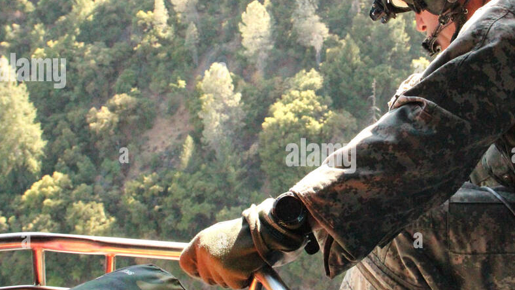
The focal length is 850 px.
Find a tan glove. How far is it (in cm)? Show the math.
Location: (240, 249)
Edges: (182, 267), (303, 235)
Size in the image = sqrt((303 - 182)**2 + (267 - 235)**2) = 125 px
True size ~ 20.8 cm
Distance = focal length * true size / size in the image = 850 * 20.8 / 125 = 141.4 cm
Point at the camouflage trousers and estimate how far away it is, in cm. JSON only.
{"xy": [497, 275], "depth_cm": 154.9}
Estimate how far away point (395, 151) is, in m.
1.349
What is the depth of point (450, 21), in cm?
183.2
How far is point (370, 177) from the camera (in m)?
1.348
